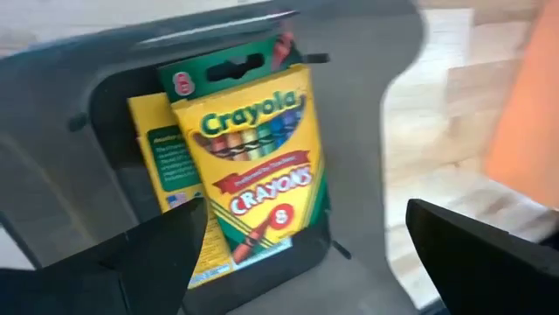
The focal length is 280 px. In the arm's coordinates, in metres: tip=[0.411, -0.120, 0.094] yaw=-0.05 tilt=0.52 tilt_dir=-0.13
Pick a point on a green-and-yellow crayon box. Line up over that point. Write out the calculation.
Green-and-yellow crayon box: at (249, 125)
Going straight down, the gripper lands at: (249, 160)
Error right in the picture ≈ 0.002 m
Error up in the picture ≈ 0.019 m
Picture right, in the arm's axes = (cos(yaw), sin(yaw)) = (cos(-0.05), sin(-0.05)) = (0.999, -0.050)
Picture up, in the arm's axes = (-sin(yaw), cos(yaw)) = (0.050, 0.999)
Move = error right * picture right + error up * picture up = 0.002 * (0.999, -0.050) + 0.019 * (0.050, 0.999) = (0.003, 0.019) m
Goal = tip + move = (0.411, -0.120) + (0.003, 0.019) = (0.414, -0.101) m
Distance to move = sqrt(0.003^2 + 0.019^2) = 0.019 m
Lined up before the move (within 0.02 m)? 0.019 < 0.02, so yes
